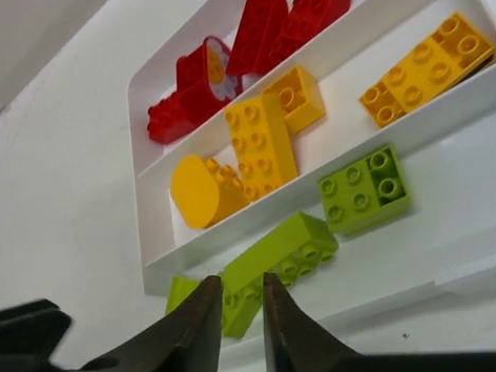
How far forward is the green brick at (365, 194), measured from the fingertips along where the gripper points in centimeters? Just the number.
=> 7.0
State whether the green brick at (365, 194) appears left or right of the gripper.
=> right
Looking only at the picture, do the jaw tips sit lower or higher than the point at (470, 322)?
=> higher
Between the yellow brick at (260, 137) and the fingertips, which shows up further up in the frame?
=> the yellow brick at (260, 137)
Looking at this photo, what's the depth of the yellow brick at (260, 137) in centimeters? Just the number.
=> 24.7
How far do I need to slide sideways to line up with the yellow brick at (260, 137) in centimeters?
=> right 0.8
